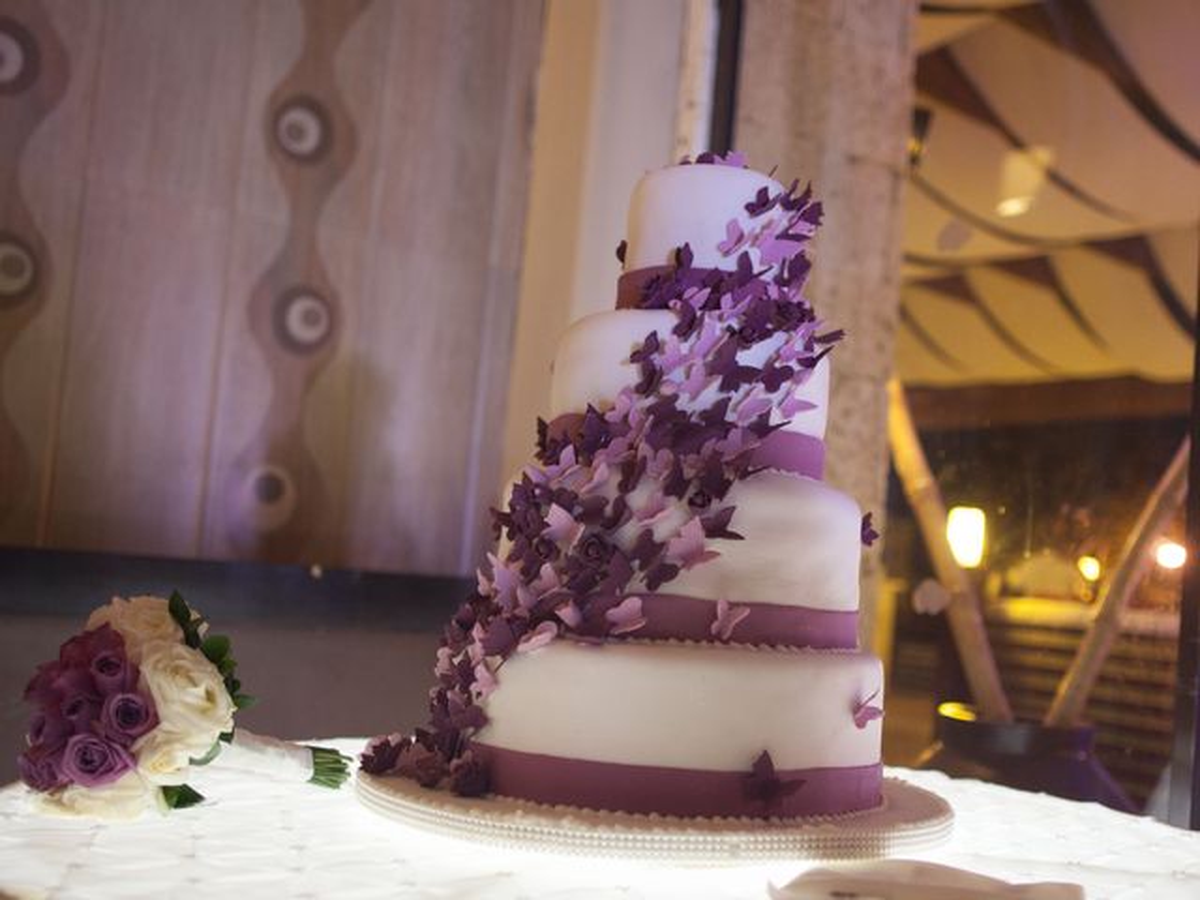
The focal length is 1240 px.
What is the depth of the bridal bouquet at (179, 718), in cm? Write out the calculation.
Edges: (28, 788), (338, 750)
True size ≈ 29.7 cm
Size in pixels = √((338 − 28)² + (788 − 750)²) = 312 px
Distance = focal length × true size / size in pixels = 1240 × 29.7 / 312 = 118.0 cm
